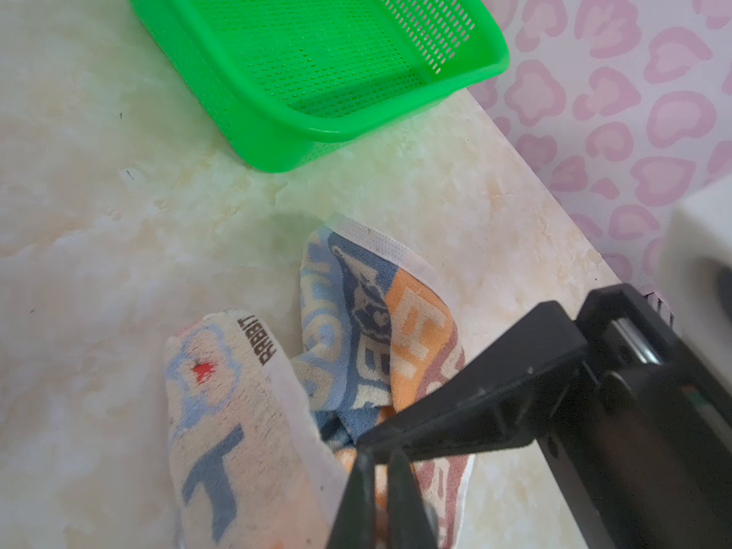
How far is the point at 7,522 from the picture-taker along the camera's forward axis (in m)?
0.187

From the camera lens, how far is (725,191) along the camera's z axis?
0.057m

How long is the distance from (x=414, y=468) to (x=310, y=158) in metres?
0.237

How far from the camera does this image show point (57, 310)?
8.83 inches

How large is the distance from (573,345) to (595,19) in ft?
1.787

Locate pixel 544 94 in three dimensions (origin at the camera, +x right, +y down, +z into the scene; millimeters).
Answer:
(269, -255, 556)

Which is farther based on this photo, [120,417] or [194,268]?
[194,268]

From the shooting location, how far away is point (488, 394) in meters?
0.119

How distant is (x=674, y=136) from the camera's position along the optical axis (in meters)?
0.492

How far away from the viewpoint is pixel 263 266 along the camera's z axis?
0.294m

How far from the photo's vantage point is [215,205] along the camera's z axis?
29.4cm

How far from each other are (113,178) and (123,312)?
0.295 ft

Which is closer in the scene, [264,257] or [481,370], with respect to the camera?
[481,370]

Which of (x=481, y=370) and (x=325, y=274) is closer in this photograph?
(x=481, y=370)

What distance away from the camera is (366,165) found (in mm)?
389

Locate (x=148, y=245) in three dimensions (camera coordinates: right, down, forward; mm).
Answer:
(-144, -19, 260)

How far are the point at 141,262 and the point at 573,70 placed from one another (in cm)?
57.7

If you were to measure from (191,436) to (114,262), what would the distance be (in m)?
0.121

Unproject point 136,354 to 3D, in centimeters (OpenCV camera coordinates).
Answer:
(-13.6, 4.4, 23.5)

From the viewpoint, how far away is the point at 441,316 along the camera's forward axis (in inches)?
10.24

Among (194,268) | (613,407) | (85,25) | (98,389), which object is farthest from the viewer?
(85,25)

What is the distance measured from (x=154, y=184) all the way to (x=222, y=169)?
5.1 centimetres

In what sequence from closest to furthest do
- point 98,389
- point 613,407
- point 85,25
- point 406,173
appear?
point 613,407 → point 98,389 → point 85,25 → point 406,173
